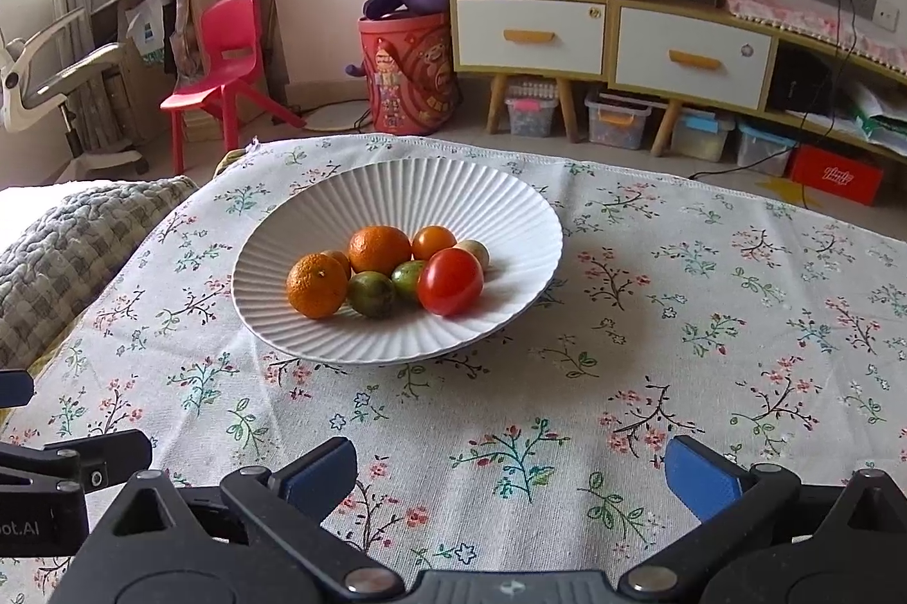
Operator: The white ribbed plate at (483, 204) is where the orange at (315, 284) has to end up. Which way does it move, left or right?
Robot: right
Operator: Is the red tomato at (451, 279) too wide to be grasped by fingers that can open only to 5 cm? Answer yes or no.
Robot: no
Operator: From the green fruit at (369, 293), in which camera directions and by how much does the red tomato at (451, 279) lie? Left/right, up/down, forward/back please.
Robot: right: 4.8 cm, up: 0.6 cm, back: 1.3 cm
